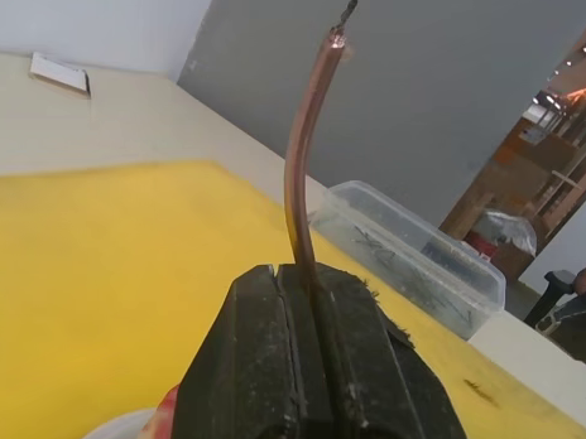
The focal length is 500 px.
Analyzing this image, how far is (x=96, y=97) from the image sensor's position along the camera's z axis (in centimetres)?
59.2

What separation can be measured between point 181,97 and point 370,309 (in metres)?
0.79

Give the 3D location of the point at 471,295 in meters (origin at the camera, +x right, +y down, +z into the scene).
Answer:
(0.164, 0.071, 0.473)

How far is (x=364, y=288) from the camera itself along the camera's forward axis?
7.8 centimetres

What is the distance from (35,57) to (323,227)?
0.40 metres

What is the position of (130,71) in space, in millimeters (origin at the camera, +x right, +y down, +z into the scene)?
(-259, -236, 788)

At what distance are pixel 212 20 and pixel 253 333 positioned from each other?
2.818ft

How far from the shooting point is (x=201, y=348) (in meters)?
0.07

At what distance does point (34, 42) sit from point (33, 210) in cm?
39.1

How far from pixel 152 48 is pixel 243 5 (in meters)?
0.16

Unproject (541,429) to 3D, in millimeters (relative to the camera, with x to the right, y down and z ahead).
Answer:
(193, 164, 398)

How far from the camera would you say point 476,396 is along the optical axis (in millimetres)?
392

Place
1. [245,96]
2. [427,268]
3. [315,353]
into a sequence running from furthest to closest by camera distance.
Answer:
[245,96] → [427,268] → [315,353]

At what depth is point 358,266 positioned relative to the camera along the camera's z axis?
50.3 cm

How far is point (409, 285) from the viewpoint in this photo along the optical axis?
1.619 ft

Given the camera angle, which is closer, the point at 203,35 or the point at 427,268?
the point at 427,268

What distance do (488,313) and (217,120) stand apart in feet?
1.65

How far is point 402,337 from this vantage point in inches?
2.77

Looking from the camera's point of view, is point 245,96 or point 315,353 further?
point 245,96

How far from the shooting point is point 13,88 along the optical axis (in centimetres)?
49.0

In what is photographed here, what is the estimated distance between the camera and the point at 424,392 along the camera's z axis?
6.4 centimetres

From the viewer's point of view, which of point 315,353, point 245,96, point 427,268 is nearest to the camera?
point 315,353
